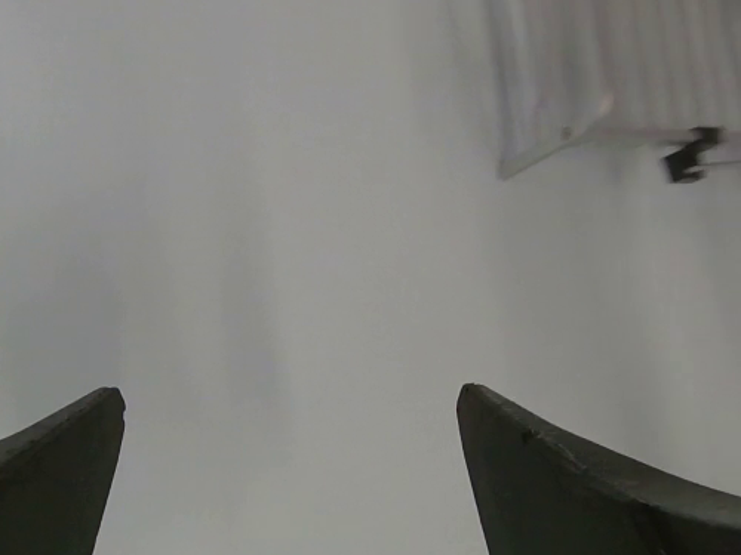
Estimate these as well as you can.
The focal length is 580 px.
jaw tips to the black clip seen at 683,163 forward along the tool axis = 25.1 centimetres
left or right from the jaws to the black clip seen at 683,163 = Right
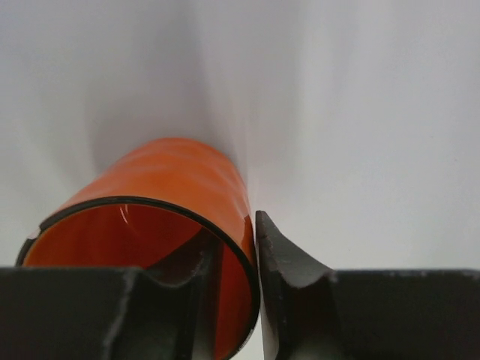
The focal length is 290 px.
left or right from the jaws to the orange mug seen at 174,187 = Left
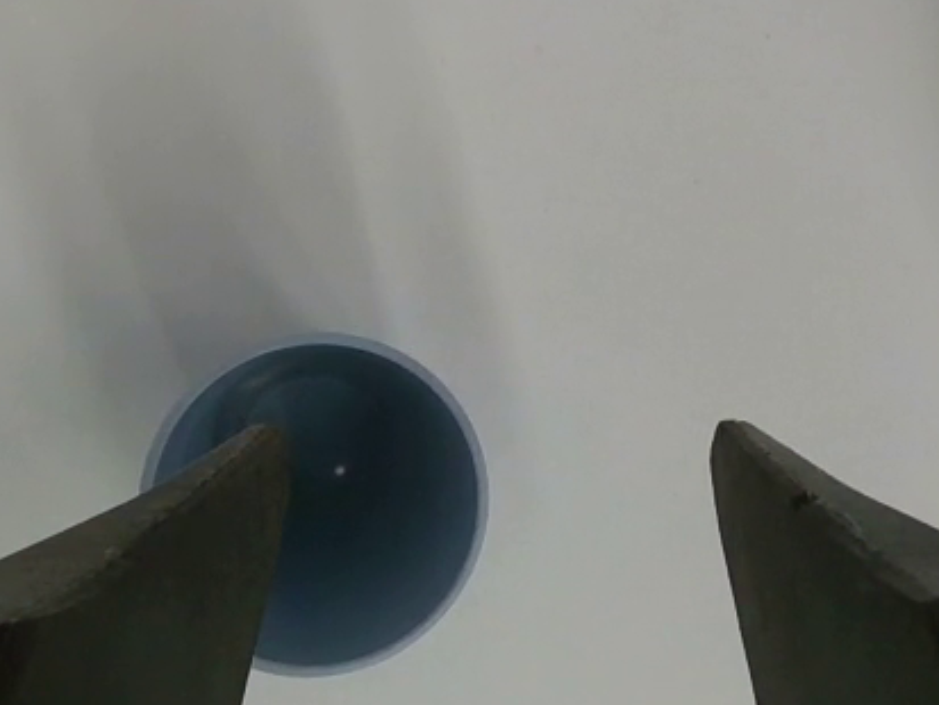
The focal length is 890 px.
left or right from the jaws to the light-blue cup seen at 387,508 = Left
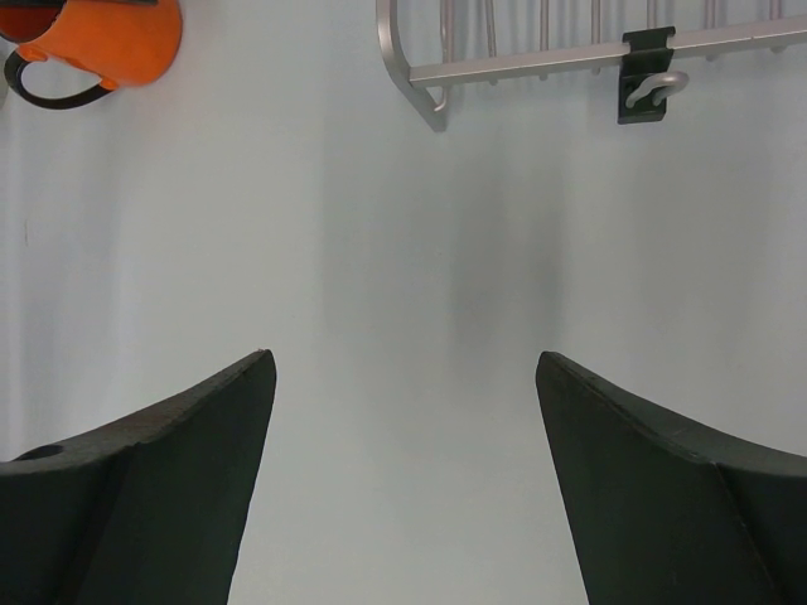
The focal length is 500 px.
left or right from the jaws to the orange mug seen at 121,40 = Left
